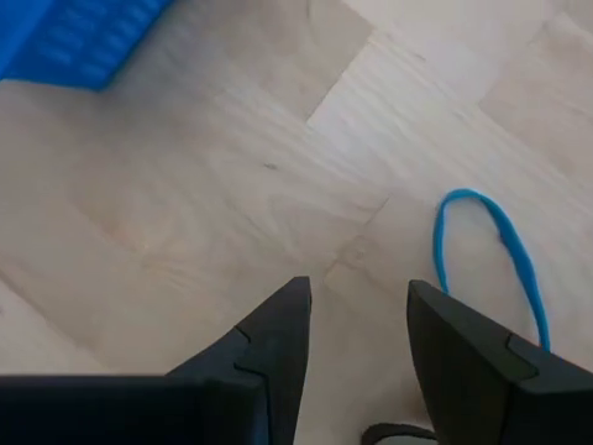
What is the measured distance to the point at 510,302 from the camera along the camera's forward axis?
0.152 metres

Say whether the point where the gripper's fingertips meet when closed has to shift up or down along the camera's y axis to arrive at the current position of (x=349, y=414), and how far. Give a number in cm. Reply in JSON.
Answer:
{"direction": "down", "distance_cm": 6.1}

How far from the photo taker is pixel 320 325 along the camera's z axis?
0.548 ft

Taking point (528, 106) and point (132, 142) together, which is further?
point (132, 142)

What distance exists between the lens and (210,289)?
176 mm

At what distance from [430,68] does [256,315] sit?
127 millimetres

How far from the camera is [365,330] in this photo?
16.3 cm

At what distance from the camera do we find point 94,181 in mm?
186

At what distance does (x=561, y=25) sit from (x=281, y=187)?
12.7cm

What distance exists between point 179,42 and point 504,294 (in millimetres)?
172

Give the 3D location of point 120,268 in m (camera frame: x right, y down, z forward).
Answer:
(-0.078, 0.021, 0.184)

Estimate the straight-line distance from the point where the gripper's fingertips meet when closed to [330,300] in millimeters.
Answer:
60

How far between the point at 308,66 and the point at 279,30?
0.020 m

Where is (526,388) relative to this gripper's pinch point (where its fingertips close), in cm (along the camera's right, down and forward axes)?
(1.4, 0.4, -5.5)

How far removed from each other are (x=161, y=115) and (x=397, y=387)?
0.153m

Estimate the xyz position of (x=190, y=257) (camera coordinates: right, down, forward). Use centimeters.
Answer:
(-4.6, 1.5, 17.8)

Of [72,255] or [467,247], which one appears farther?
[72,255]

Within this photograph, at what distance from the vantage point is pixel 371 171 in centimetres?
16.2

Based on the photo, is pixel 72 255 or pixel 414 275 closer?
pixel 414 275

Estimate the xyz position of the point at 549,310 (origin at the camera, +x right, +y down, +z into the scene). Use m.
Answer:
(0.099, 0.035, 0.149)

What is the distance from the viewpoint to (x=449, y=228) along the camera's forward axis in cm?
15.6

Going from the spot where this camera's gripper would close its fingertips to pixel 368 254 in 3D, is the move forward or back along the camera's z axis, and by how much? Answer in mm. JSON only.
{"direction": "forward", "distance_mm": 55}

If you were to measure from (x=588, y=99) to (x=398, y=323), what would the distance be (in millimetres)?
114

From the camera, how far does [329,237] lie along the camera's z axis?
16.6 cm

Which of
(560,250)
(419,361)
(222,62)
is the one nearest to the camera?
(419,361)

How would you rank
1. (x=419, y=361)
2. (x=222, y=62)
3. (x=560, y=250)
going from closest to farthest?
(x=419, y=361) → (x=560, y=250) → (x=222, y=62)

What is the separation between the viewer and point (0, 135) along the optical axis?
0.637 ft
